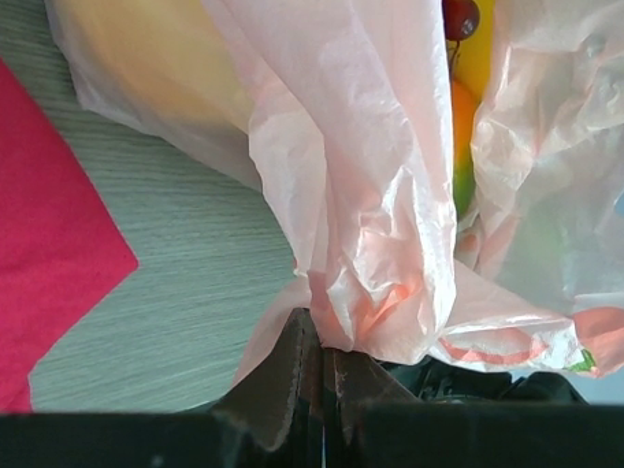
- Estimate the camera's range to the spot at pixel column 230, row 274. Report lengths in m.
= 0.302
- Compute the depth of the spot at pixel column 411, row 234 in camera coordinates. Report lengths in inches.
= 4.2
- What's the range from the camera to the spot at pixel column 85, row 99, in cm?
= 20.1
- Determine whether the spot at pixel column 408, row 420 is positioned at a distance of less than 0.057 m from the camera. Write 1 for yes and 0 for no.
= 1
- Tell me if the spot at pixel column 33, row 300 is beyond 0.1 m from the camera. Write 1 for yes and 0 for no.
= 1
